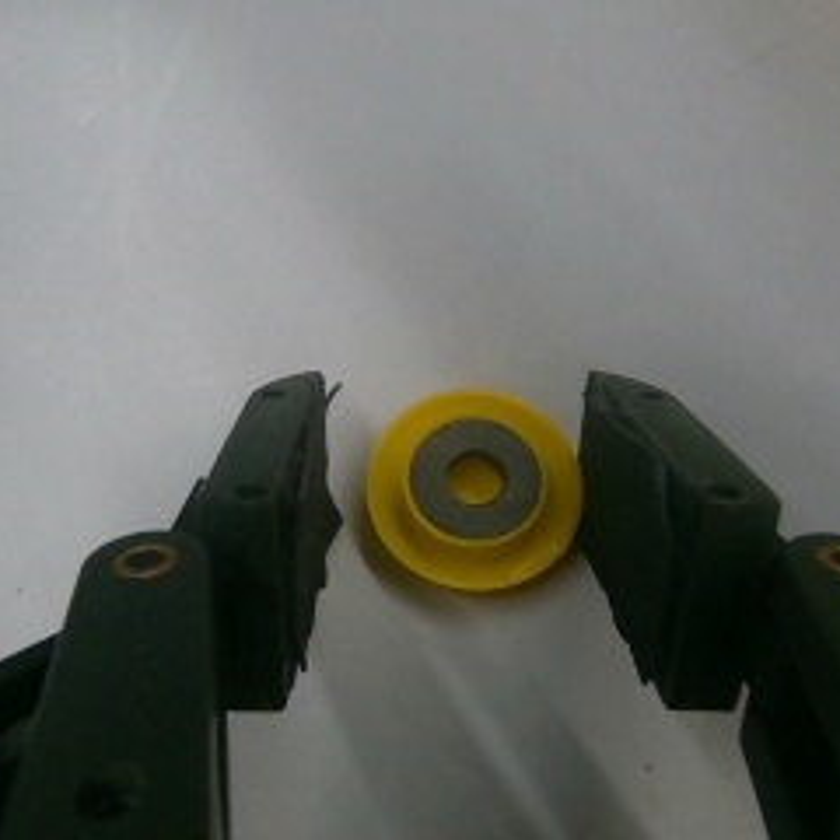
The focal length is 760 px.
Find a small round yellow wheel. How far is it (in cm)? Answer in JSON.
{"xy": [474, 474], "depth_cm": 9.4}
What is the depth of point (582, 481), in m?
0.093
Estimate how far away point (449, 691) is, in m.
0.100
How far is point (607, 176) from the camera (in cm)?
13.9
